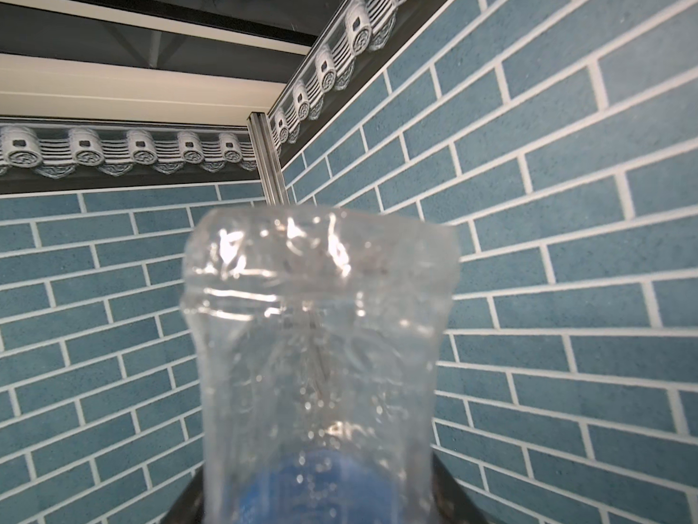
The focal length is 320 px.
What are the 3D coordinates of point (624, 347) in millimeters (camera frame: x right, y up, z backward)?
(233, -69, -297)

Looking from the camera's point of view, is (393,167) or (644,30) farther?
(393,167)

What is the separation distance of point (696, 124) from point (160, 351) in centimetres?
64.3

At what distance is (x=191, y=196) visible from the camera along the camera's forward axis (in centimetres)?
57.3

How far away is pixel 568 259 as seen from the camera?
0.317 metres

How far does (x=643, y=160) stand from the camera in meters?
0.270

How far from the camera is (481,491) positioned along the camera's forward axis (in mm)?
434

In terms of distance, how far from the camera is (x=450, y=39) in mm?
359

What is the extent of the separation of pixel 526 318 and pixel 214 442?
0.352 m

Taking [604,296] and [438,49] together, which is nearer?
[604,296]

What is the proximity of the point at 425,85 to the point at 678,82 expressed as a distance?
0.208 metres

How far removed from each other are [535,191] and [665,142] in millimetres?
86

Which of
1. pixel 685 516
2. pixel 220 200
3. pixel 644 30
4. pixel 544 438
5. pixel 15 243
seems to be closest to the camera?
pixel 644 30

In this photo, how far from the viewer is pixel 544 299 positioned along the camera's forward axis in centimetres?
33.8

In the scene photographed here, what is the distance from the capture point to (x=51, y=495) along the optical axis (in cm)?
38.2

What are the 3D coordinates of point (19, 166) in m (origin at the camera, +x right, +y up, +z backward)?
(-0.481, 0.130, -0.426)

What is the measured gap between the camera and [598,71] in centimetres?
28.0
